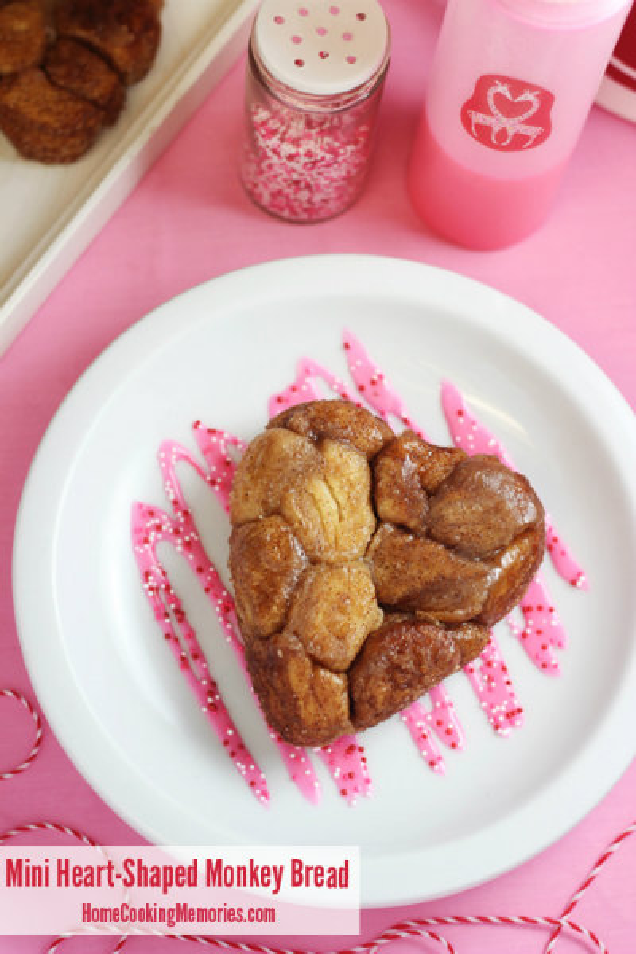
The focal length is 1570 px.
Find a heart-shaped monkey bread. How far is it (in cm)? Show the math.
Location: (369, 563)
Edges: (274, 725), (436, 449)
Apparent size = sqrt((436 - 274)^2 + (725 - 449)^2) = 320 px
True size: about 10.2 cm
Depth = focal length * true size / apparent size = 1570 * 10.2 / 320 = 50.0 cm
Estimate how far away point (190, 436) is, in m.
0.545
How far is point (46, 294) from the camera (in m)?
0.557
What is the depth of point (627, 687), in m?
0.523
